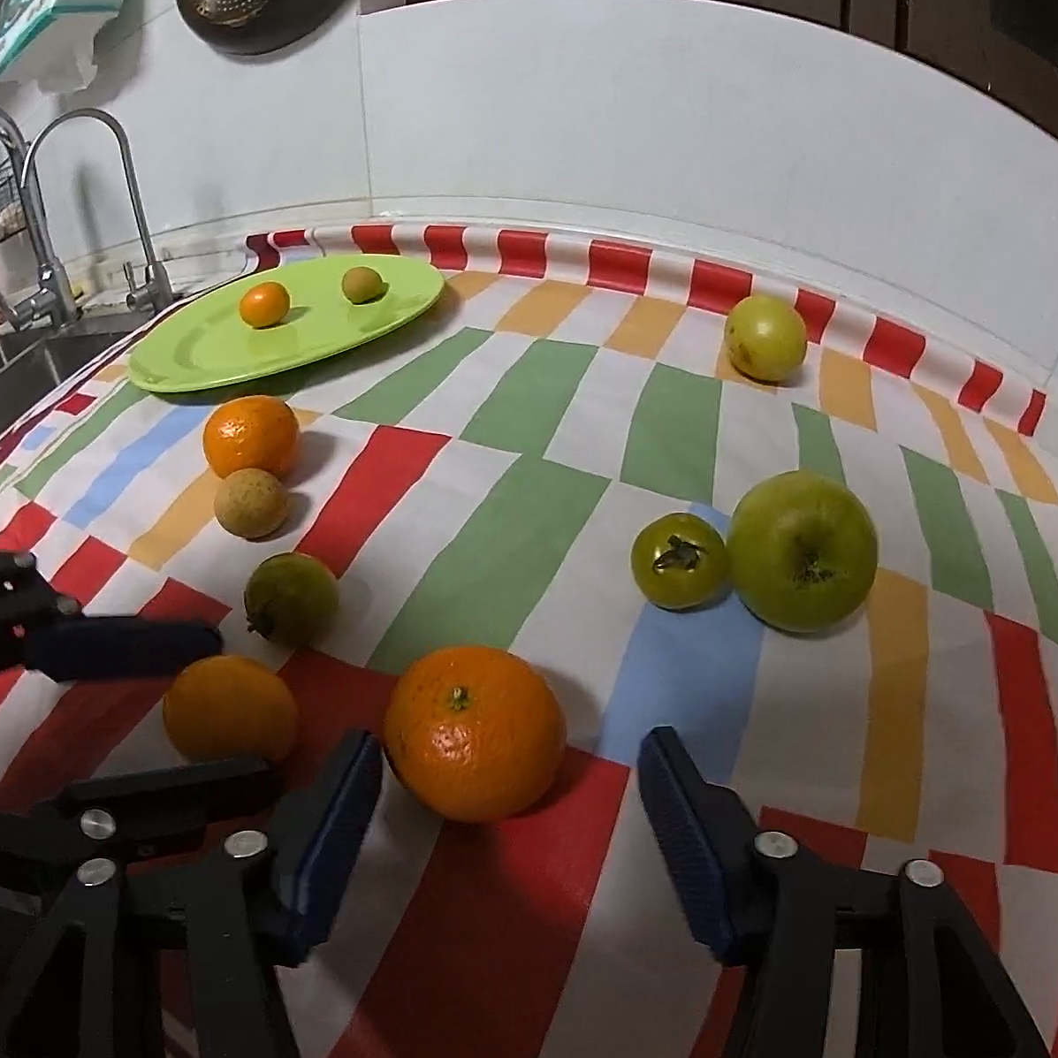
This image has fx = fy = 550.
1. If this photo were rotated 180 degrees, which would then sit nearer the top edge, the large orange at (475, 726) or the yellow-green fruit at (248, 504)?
The large orange.
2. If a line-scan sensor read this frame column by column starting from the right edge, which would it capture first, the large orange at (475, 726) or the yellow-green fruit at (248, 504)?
The large orange.
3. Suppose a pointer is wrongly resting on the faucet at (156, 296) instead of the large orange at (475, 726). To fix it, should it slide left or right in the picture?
Right.
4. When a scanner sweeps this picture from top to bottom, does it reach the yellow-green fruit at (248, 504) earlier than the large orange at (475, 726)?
Yes.
